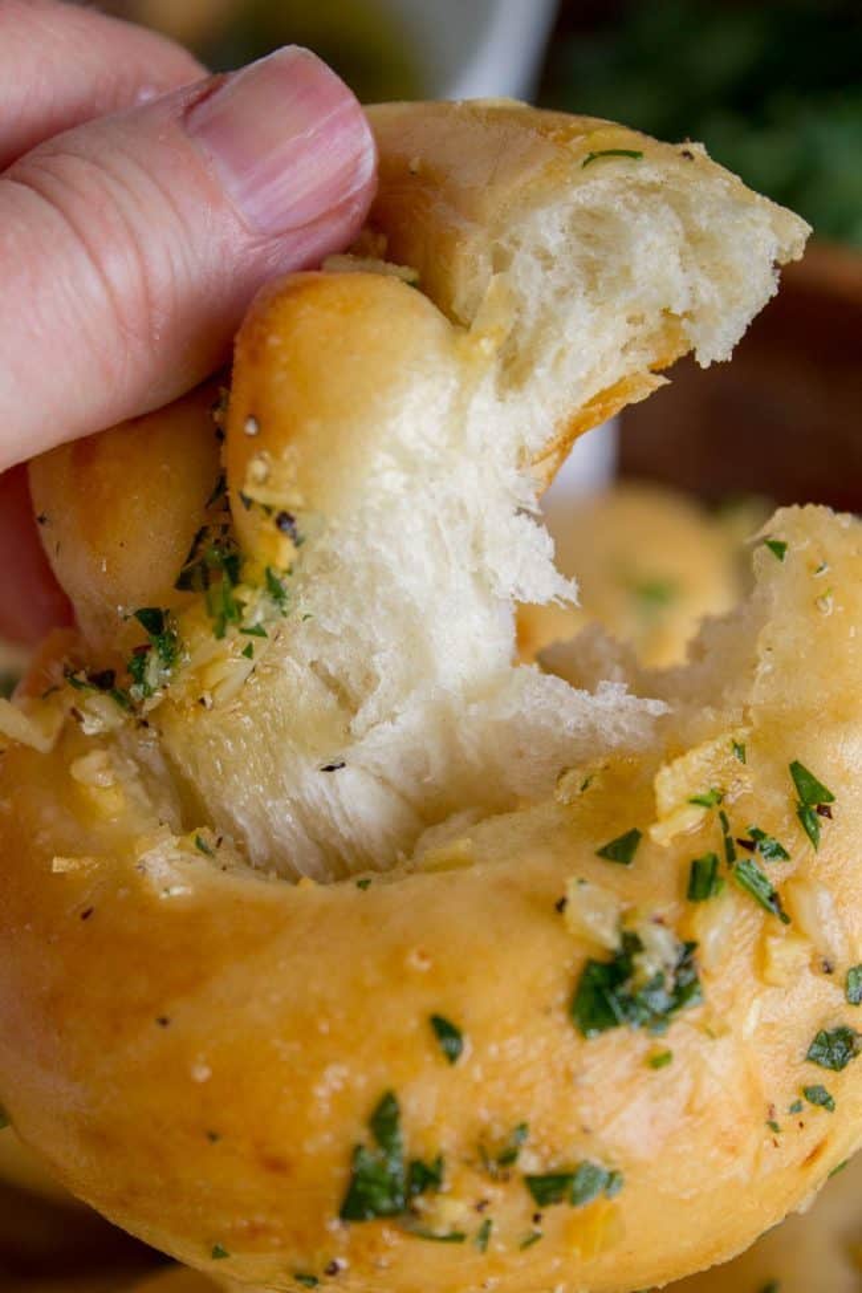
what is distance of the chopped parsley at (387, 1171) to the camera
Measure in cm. 18.2 centimetres
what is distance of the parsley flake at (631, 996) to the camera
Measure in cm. 18.4 centimetres
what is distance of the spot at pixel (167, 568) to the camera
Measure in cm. 19.9 centimetres
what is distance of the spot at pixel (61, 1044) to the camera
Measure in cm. 19.2 centimetres
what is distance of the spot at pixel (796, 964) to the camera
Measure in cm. 18.8 centimetres
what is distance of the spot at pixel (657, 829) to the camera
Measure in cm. 18.9 centimetres
